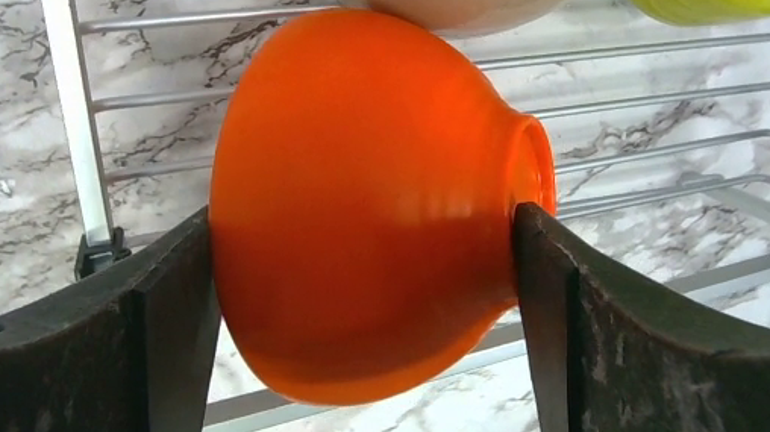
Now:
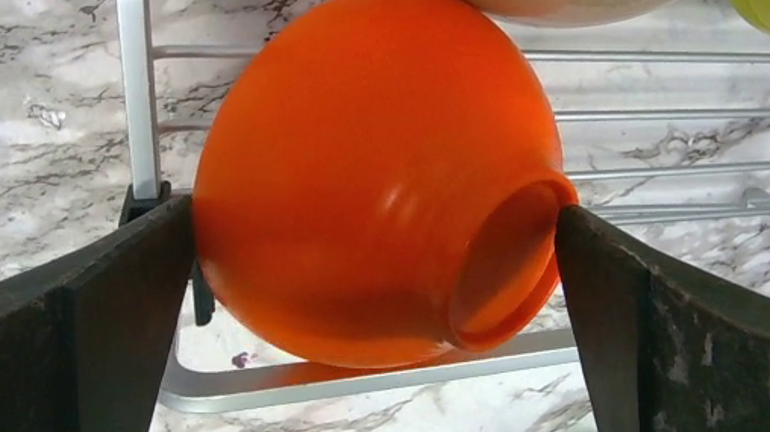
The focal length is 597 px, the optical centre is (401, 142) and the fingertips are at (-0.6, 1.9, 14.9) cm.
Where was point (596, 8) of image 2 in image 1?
[510, 8]
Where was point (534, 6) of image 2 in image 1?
[454, 12]
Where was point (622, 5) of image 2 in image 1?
[532, 1]
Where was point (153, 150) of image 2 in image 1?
[103, 201]
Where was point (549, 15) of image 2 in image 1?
[470, 23]
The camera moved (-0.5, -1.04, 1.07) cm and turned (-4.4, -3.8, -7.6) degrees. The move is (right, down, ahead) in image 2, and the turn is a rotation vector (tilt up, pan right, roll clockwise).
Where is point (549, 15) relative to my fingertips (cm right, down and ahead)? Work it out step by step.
Match in image 1: (470, 23)
Lens distortion: small
Corrected for the turn = (470, 23) rotated by (4.4, 3.8, 7.6) degrees = (531, -14)
Parallax in y = -14 − 15 = -29 px
Pixels from centre = -14 − 142 = -156 px
Depth = (focal length × move down − pixels from centre × move ahead) ÷ parallax = (597 × (-1.04) − (-156) × 1.07) ÷ (-29) = (-620.88 − (-166.92)) ÷ (-29) = -453.96 ÷ (-29) = 15.7 cm
Right of the camera = (x − centre x) × depth ÷ focal length = (549 − 401) × 15.7 ÷ 597 = 3.9 cm
Down from the camera = (y − centre y) × depth ÷ focal length = (15 − 142) × 15.7 ÷ 597 = -3.3 cm
From the fingertips = (right, down, depth) − fingertips = (3.9, -3.3, 15.7) − (-0.6, 1.9, 14.9) = (4.5, -5.2, 0.8) cm
Between the fingers? no
